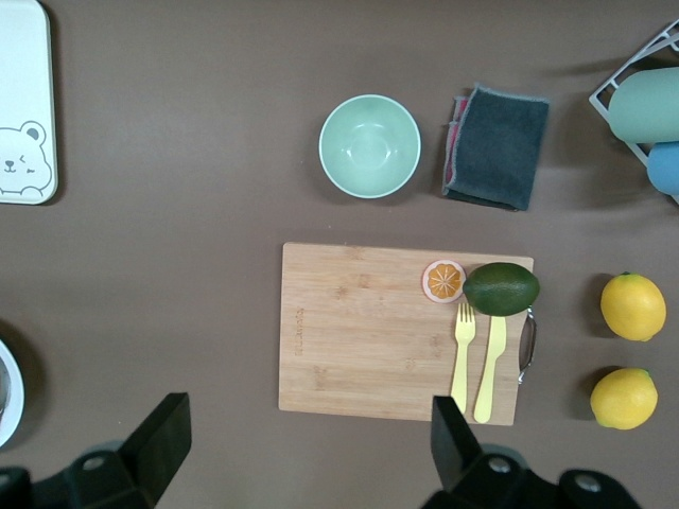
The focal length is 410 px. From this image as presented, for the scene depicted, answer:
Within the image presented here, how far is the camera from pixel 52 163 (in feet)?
1.832

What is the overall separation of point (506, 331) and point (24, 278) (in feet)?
2.235

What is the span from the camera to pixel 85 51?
54.1 centimetres

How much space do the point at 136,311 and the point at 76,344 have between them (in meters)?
0.107

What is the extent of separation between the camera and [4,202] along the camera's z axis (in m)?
0.566

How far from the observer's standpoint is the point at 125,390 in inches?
23.70

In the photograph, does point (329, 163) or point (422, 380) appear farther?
point (422, 380)

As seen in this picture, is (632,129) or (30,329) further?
(30,329)

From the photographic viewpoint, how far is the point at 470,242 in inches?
21.53

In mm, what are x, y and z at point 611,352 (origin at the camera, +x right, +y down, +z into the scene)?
(369, 132, 557)

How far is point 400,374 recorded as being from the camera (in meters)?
0.563

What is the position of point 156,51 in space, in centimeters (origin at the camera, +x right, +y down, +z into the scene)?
(-24.5, -27.0, 53.6)

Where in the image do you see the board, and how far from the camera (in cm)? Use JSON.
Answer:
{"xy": [371, 329], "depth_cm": 55.6}

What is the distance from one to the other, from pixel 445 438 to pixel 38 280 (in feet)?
2.153

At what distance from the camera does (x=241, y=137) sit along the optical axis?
0.545m

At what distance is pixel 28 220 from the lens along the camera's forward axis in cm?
57.5

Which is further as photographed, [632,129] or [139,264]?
[139,264]

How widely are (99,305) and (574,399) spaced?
27.06 inches
